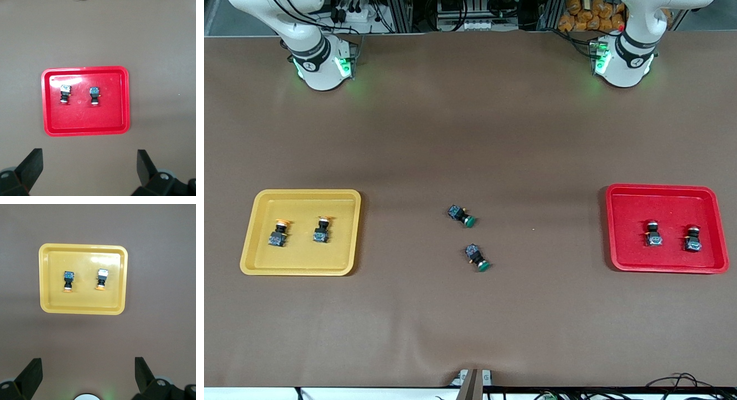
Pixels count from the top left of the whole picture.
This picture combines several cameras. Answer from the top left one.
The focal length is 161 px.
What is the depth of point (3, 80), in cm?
63.0
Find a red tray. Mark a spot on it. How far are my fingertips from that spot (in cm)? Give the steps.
Where the fingertips would meet: at (90, 159), depth: about 16.4 cm
Red tray: at (115, 117), depth: about 65.2 cm
Forward = object depth - fingertip depth = 65.2 - 16.4 = 48.8 cm
Right of the fingertips: about 7.3 cm
Down from the fingertips: about 1.5 cm
Total distance = sqrt(forward^2 + right^2 + down^2) = sqrt(48.8^2 + 7.3^2 + 1.5^2) = 49.4 cm
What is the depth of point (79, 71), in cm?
61.8
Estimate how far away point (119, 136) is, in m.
0.659
